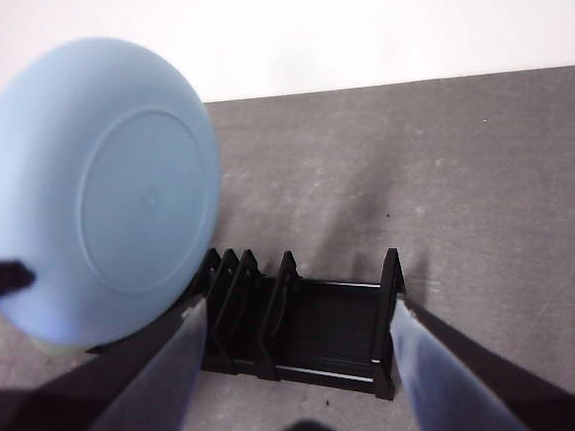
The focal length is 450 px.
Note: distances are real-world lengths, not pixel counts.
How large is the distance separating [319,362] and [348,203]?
0.748 feet

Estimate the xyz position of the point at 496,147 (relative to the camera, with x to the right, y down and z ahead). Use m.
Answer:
(0.274, -0.090, 0.584)

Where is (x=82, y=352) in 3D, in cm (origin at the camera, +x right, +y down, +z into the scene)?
(-25.4, 17.0, 56.7)

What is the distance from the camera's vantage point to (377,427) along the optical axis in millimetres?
403

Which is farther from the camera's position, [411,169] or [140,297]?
[411,169]

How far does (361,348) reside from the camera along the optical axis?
453 mm

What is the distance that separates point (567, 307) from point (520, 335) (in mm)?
53

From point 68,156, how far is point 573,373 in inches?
16.77

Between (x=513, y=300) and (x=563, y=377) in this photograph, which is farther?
(x=513, y=300)

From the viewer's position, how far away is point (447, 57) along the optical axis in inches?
27.46

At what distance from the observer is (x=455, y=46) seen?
2.236 feet

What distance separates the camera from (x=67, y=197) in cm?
25.4

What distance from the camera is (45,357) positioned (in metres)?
0.58

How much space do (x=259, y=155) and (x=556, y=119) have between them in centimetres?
42.8

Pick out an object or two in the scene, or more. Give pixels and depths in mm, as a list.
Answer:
- rack (303, 322): 493 mm

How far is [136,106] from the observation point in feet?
0.93

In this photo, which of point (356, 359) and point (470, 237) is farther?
point (470, 237)

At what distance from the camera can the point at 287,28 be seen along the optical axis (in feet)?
2.42
